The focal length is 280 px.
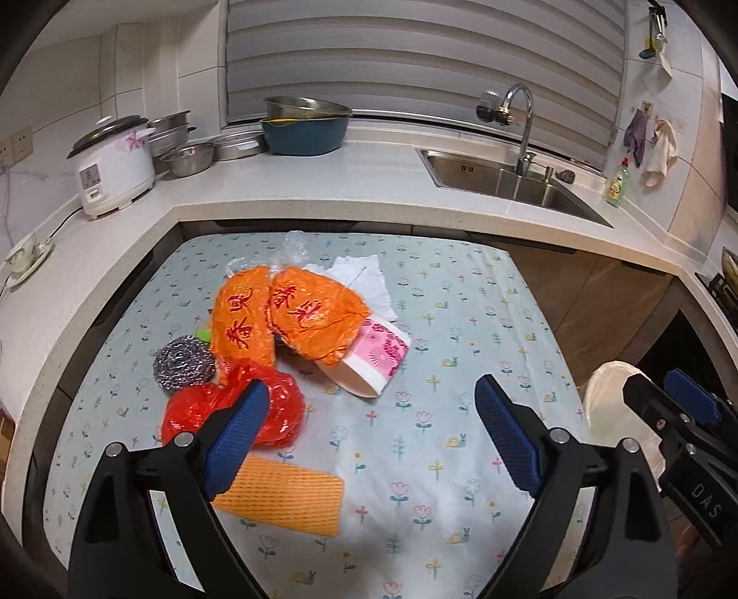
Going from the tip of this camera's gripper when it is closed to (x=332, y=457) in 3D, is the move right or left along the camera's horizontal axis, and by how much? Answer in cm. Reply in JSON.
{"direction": "left", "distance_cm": 3.4}

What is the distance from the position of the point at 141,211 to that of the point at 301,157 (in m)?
0.460

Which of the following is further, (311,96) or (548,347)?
(311,96)

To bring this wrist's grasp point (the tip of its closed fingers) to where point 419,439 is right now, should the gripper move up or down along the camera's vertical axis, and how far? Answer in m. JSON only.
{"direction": "down", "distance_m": 0.100}

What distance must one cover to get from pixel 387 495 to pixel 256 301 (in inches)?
9.17

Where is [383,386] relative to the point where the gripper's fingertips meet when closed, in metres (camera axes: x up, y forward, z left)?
(-0.048, 0.133, -0.014)

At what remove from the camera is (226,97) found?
795 mm

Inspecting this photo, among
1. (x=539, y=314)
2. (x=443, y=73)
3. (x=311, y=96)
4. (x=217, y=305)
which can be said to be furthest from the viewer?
(x=311, y=96)

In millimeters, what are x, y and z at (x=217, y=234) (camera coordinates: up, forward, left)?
(139, 531, 324)

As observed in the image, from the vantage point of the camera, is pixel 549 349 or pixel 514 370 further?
pixel 549 349

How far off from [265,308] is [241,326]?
0.033 m

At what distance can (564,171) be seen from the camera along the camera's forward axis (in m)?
0.868

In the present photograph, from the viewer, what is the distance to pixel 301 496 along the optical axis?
0.613 feet

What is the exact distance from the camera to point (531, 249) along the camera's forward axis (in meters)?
0.552

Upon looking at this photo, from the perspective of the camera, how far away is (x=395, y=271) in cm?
44.5

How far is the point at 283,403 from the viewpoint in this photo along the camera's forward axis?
0.207m

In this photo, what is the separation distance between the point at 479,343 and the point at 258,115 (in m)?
1.093

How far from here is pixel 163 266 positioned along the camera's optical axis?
0.446 metres

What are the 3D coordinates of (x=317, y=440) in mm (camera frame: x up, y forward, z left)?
(-133, 242, 50)

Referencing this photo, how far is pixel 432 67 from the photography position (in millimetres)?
738

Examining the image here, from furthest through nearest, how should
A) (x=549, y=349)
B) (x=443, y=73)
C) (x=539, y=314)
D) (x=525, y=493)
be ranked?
1. (x=443, y=73)
2. (x=539, y=314)
3. (x=549, y=349)
4. (x=525, y=493)

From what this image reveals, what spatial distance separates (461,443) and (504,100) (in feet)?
2.694

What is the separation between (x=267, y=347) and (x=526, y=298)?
15.37 inches

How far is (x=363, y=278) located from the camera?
0.427 meters

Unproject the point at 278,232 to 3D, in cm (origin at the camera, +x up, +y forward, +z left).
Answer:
(13.3, 53.0, 18.1)

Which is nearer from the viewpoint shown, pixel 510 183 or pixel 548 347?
pixel 548 347

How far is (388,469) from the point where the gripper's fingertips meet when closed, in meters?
0.153
